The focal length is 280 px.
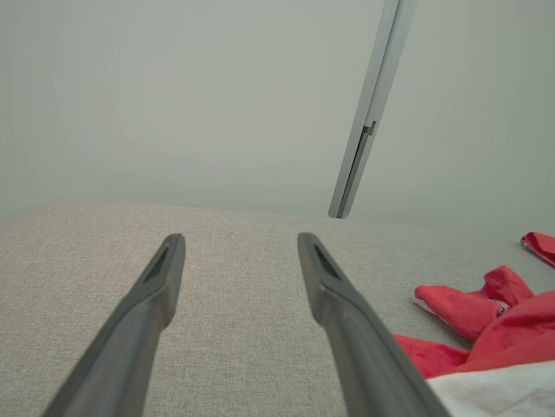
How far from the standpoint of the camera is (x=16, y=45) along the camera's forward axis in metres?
0.524

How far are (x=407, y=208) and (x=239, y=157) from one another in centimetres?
51.0

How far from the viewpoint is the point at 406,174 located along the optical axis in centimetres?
81.2

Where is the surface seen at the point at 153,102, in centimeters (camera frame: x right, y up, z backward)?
(-28.1, 24.0, -62.2)

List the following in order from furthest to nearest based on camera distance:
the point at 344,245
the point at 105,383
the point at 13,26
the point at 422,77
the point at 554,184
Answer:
the point at 554,184 → the point at 422,77 → the point at 13,26 → the point at 344,245 → the point at 105,383

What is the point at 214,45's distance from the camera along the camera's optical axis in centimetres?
59.9

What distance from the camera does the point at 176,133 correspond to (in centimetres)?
65.8

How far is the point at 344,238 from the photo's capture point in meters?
0.421

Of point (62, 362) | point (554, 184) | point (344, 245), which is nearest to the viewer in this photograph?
point (62, 362)

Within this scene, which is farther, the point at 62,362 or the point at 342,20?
the point at 342,20

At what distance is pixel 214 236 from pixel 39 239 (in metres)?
0.213

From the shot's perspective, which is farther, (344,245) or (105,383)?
(344,245)

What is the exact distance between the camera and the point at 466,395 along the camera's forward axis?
0.633 feet

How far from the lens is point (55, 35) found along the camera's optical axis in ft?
1.749

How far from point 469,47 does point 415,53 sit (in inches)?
5.25

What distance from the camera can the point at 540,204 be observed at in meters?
0.927

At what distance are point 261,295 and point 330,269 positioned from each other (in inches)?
7.94

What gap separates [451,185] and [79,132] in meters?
0.987

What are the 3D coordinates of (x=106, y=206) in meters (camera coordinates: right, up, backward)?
(-0.265, 0.004, -0.414)

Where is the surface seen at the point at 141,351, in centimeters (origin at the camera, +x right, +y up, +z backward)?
(-3.2, -3.4, -6.3)

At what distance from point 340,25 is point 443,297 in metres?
0.593

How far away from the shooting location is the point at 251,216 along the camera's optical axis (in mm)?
447

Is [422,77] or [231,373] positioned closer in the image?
[231,373]
